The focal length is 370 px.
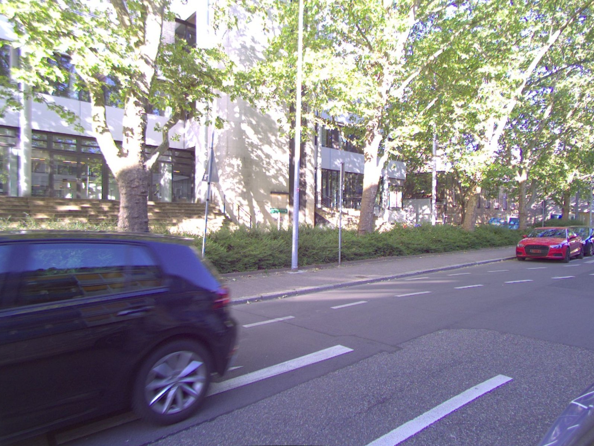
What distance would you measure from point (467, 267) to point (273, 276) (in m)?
7.33

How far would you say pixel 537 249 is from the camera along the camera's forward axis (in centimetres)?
1517

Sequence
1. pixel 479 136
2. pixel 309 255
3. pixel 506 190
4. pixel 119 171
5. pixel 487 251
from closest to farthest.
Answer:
pixel 119 171, pixel 309 255, pixel 487 251, pixel 479 136, pixel 506 190

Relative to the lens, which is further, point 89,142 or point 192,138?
point 89,142

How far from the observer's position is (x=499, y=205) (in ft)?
197

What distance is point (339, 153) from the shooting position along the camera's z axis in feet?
102

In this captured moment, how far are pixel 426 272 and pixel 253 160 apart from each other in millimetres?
11021

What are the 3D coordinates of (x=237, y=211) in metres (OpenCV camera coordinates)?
(-3.07, -0.58, 18.95)

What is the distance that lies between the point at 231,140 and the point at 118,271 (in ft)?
52.1

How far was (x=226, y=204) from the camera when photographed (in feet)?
62.2

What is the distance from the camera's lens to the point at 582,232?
1699 cm

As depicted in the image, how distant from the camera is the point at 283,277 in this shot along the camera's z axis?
31.3 feet

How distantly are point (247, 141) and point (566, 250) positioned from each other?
1482 cm

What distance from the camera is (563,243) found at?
14887mm

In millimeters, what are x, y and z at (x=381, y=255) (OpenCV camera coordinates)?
(3112, 1138, 13713)

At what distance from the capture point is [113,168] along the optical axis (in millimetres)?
8420

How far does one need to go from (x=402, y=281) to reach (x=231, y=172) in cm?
1182

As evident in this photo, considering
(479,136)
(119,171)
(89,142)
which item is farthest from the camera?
(89,142)

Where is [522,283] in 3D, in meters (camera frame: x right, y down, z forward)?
(5.61, 1.43, 9.33)

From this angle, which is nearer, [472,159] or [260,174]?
[472,159]

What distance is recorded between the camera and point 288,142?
20952mm

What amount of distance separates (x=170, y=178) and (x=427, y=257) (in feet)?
52.0

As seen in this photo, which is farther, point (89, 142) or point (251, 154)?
point (89, 142)
